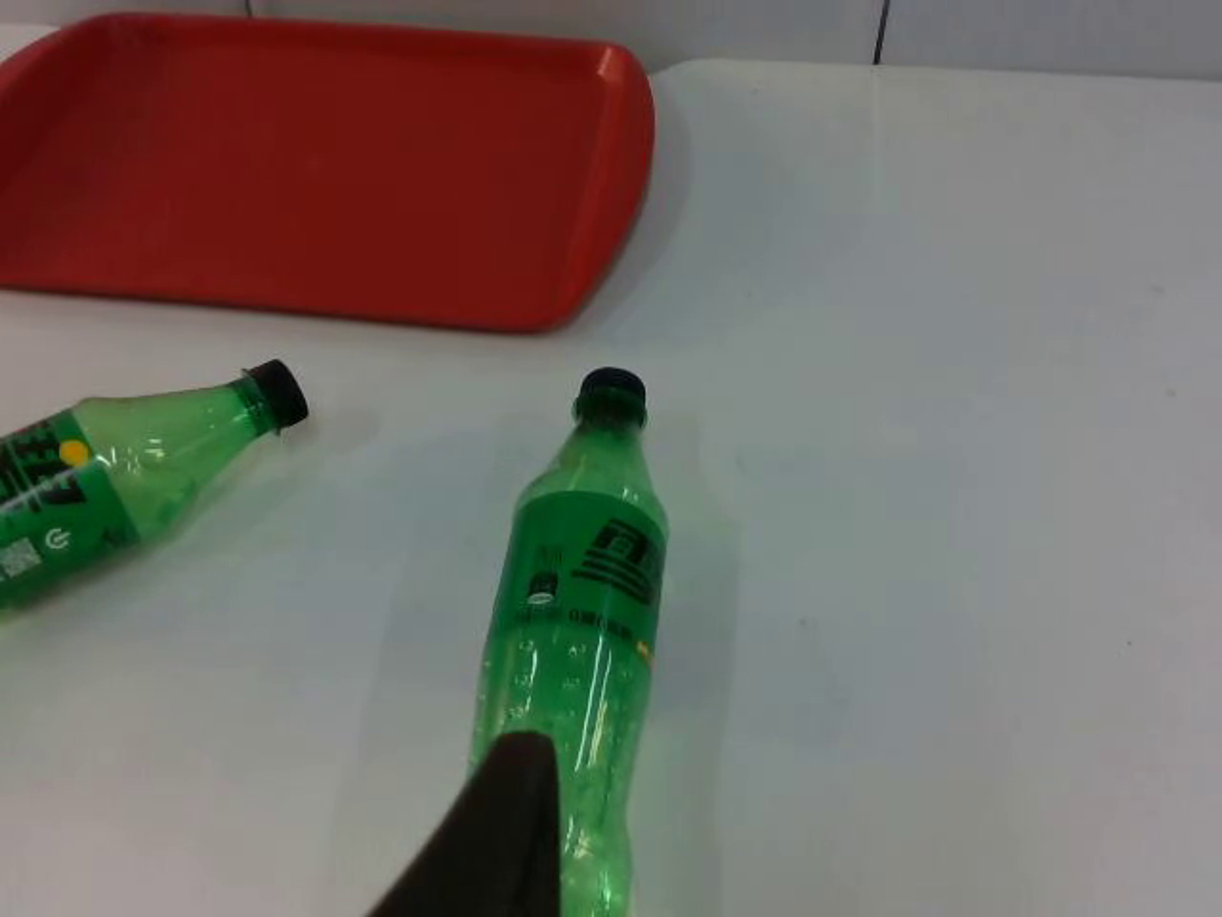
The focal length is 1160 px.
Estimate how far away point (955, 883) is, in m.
0.394
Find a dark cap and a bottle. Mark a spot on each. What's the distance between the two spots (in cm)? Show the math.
Dark cap: pixel (281, 392), depth: about 49.3 cm
Bottle: pixel (96, 478), depth: about 44.6 cm
Offset across the image: about 6.7 cm
Depth offset = 49.3 - 44.6 = 4.7 cm
Straight-line distance = sqrt(offset across the image^2 + depth offset^2) = sqrt(6.7^2 + 4.7^2) = 8.2 cm
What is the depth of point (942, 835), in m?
0.404
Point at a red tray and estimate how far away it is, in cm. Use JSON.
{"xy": [256, 163], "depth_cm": 65.9}
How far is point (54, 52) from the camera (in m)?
0.692
